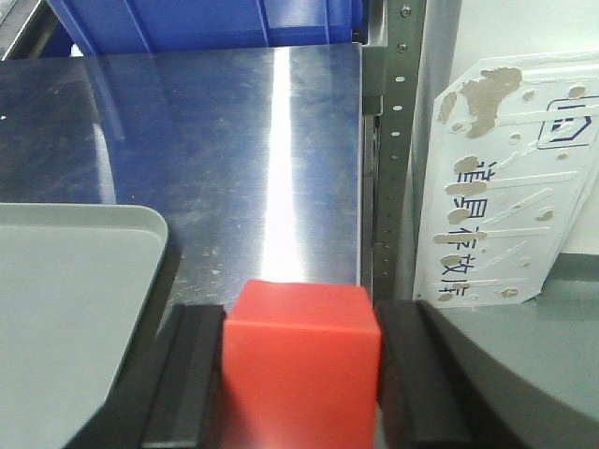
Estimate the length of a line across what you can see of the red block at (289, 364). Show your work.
Actual size ≈ 3.3 cm
Edges: (223, 364), (378, 366)
Apparent size = √((378 - 223)² + (366 - 364)²) = 155 px
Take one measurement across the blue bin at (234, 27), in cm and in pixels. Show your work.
Actual size ≈ 32.3 cm
Edges: (65, 27), (357, 27)
Apparent size = 357 - 65 = 292 px
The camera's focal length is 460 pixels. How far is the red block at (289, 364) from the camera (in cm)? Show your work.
Depth = focal length × actual size / apparent size = 460 × 3.3 / 155 = 9.8 cm
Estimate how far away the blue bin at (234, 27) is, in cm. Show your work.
Depth = focal length × actual size / apparent size = 460 × 32.3 / 292 = 50.9 cm
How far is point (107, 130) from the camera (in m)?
0.43
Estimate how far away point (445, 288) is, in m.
1.09
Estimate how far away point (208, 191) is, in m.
0.37
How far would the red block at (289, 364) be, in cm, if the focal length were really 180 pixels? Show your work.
Depth = focal length × actual size / apparent size = 180 × 3.3 / 155 = 3.8 cm
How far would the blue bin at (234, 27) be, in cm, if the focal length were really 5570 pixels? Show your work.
Depth = focal length × actual size / apparent size = 5570 × 32.3 / 292 = 616.1 cm
